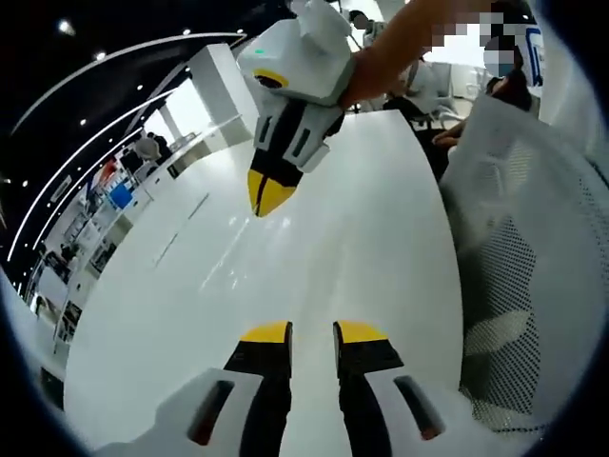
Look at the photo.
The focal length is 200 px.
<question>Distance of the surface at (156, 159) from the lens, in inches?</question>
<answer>Around 105.5 in.</answer>
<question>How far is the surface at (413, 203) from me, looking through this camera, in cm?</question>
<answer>Around 27.1 cm.</answer>
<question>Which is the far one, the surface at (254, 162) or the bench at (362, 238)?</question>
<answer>The bench at (362, 238).</answer>
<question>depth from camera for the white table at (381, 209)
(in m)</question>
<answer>Around 0.283 m.</answer>
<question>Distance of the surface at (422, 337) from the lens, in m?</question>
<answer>Around 0.146 m.</answer>
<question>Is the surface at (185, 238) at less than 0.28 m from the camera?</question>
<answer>No.</answer>
